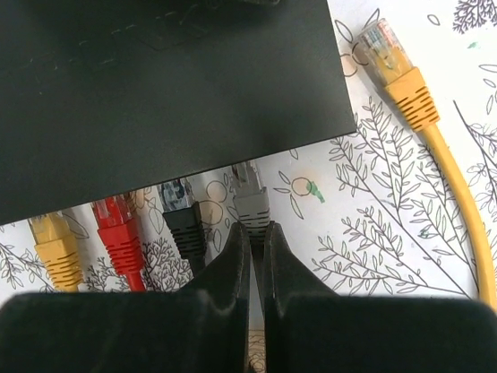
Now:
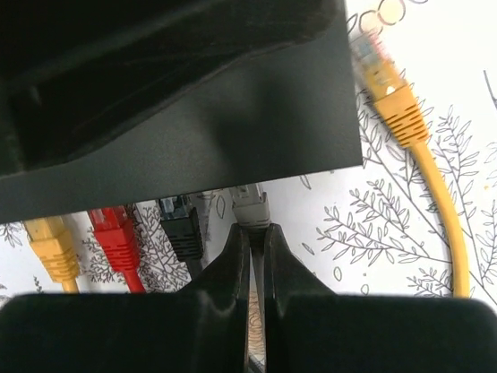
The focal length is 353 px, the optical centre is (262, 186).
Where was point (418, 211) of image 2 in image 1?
[410, 237]
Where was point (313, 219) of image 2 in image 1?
[308, 248]
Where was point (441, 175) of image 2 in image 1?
[429, 200]
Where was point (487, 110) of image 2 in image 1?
[463, 136]
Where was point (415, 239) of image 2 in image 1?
[411, 267]
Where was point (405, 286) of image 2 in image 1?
hidden
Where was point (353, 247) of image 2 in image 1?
[350, 278]
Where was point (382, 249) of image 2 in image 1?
[379, 279]
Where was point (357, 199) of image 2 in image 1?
[349, 227]
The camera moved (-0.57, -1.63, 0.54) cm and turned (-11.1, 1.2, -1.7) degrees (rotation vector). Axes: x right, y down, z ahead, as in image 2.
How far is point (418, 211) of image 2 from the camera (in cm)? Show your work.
Same point in image 1: (410, 237)
Lens distortion: small
Corrected for the turn = (410, 237) rotated by (11.1, -1.2, 1.7) degrees = (399, 172)
Shift in y = 172 - 211 = -39 px
Pixels from centre = 172 - 186 = -14 px
Depth = (focal length * move down - pixels from centre * move ahead) / shift = (353 * (-1.63) - (-14) * 0.54) / (-39) = (-575.39 - (-7.56)) / (-39) = -567.83 / (-39) = 14.6 cm
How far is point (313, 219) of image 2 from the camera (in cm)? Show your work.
Same point in image 1: (308, 248)
Lens distortion: small
Corrected for the turn = (308, 248) rotated by (11.1, -1.2, 1.7) degrees = (299, 180)
Shift in y = 180 - 219 = -39 px
Pixels from centre = 180 - 186 = -6 px
Depth = (focal length * move down - pixels from centre * move ahead) / shift = (353 * (-1.63) - (-6) * 0.54) / (-39) = (-575.39 - (-3.24)) / (-39) = -572.15 / (-39) = 14.7 cm
